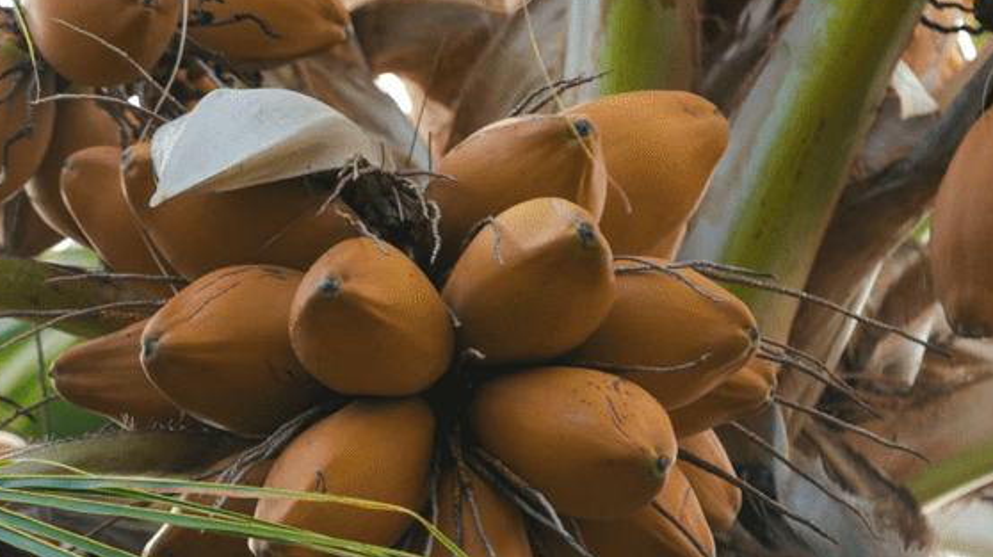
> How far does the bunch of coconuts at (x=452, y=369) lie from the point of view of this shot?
Roughly 6.1 feet
